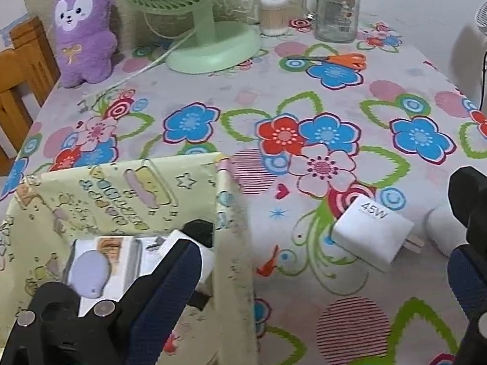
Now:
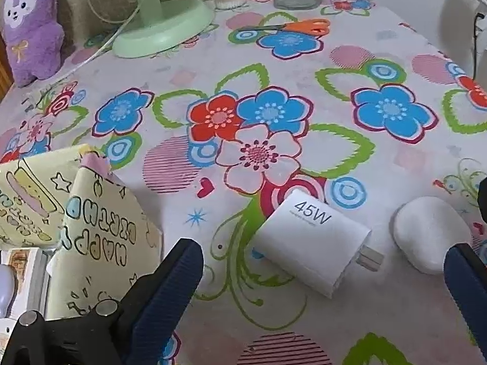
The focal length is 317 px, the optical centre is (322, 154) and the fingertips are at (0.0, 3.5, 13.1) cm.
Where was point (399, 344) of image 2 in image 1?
[433, 305]
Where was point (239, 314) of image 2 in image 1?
[318, 285]
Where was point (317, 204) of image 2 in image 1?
[377, 205]
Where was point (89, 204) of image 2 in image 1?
[233, 197]
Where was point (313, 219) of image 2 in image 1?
[375, 215]
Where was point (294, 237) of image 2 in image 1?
[362, 228]
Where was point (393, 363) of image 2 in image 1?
[429, 318]
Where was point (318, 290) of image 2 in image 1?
[377, 266]
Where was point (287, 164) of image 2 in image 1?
[346, 176]
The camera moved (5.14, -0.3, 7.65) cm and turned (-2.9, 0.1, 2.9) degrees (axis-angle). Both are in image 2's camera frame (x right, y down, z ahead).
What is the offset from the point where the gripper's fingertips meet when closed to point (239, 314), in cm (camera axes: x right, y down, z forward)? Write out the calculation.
In image 1: (318, 285)
Lens distortion: too large to triangulate
Estimated depth ≈ 16.9 cm
Right of the camera ≈ -5.0 cm
Down from the camera ≈ 9.7 cm
Offset = (right, down, depth) − fingertips = (-5.0, 9.7, 16.9) − (0.0, 3.5, 13.1) = (-5.0, 6.2, 3.8) cm
Between the fingers? no
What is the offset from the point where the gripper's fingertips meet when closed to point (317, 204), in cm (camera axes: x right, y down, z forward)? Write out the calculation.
In image 1: (377, 205)
Lens distortion: small
With the camera's turn undone = (377, 205) rotated by (2.9, -0.1, -2.9) degrees = (378, 186)
Shift in x = 378 − 317 = 61 px
Pixels from centre = 378 − 322 = 56 px
Depth = (focal length × move right − pixels from centre × move ahead) / shift = (317 × 5.14 − 56 × 7.65) / 61 = (1629.38 − 428.4) / 61 = 1200.98 / 61 = 19.7 cm
Right of the camera = (x − centre x) × depth / focal length = (317 − 322) × 19.7 / 317 = -0.3 cm
Down from the camera = (y − centre y) × depth / focal length = (204 − 154) × 19.7 / 317 = 3.1 cm
Offset = (right, down, depth) − fingertips = (-0.3, 3.1, 19.7) − (0.0, 3.5, 13.1) = (-0.3, -0.4, 6.6) cm
Between the fingers? no
